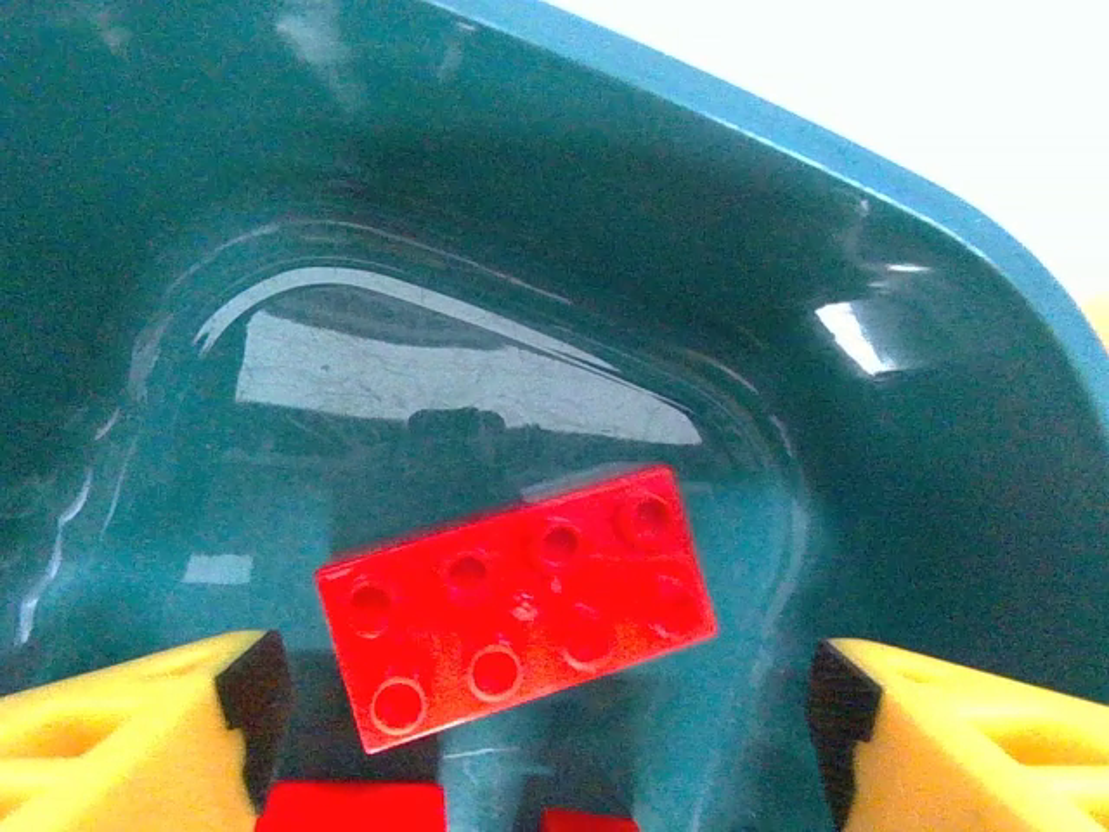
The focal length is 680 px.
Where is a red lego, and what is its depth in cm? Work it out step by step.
Pixel: (517, 598)
Edges: (339, 662), (695, 554)
Apparent span = sqrt((695 - 339)^2 + (662 - 554)^2) = 372 px
Real span ≈ 6.3 cm
Distance = focal length * real span / apparent span = 680 * 6.3 / 372 = 11.5 cm
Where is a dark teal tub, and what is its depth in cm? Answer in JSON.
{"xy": [901, 347], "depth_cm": 10.1}
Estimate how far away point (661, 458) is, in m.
0.139
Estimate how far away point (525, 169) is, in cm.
10.1
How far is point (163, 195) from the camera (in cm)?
10.2
